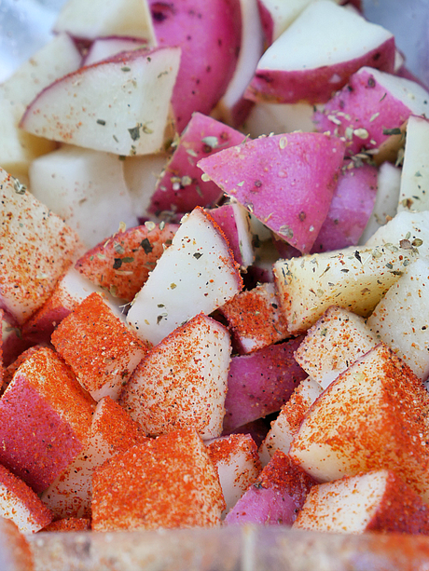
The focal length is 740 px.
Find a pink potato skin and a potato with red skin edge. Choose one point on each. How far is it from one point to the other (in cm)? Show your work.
Pink potato skin: at (315, 77), depth ≈ 19.1 cm
Potato with red skin edge: at (109, 103), depth ≈ 19.2 cm
Gap in the image plane ≈ 5.4 cm
Depth gap = 19.2 - 19.1 = 0.1 cm
Straight-line distance = √(gap in the image plane² + depth gap²) = √(5.4² + 0.1²) = 5.4 cm
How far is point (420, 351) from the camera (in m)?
0.162
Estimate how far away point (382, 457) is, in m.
0.145
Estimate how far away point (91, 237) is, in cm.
20.3
